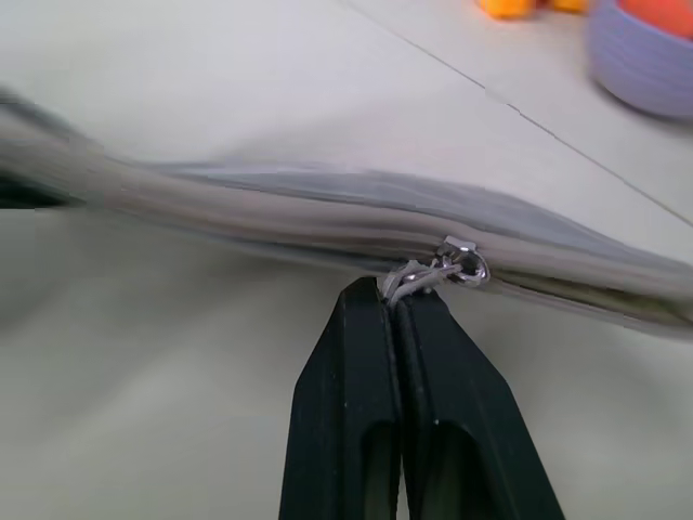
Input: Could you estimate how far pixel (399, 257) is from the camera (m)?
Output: 0.090 m.
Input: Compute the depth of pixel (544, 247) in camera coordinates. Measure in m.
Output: Approximately 0.083 m.
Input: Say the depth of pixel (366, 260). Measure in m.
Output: It's roughly 0.089 m from the lens.
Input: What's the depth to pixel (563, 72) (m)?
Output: Maybe 0.299 m.
